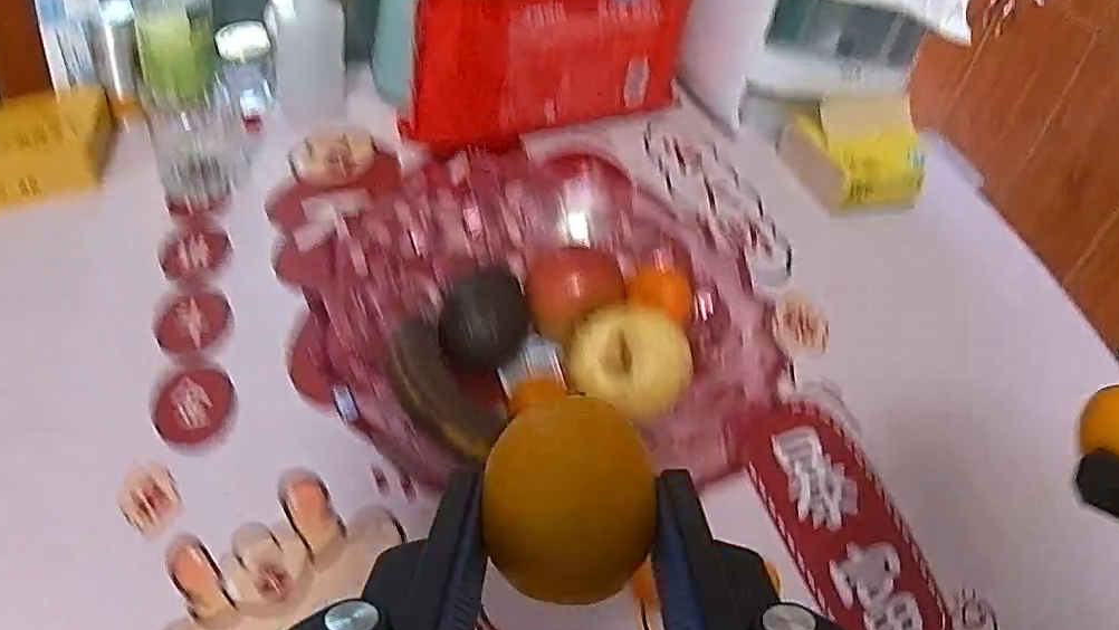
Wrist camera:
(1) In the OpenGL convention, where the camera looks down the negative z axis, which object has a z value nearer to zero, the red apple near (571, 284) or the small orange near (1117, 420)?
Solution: The small orange
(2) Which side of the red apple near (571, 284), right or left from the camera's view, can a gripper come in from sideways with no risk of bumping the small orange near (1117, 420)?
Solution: Left
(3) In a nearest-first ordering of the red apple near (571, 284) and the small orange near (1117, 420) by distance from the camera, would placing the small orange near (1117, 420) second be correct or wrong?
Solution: Wrong
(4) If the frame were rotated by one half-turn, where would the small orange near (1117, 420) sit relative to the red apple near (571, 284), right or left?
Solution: Left
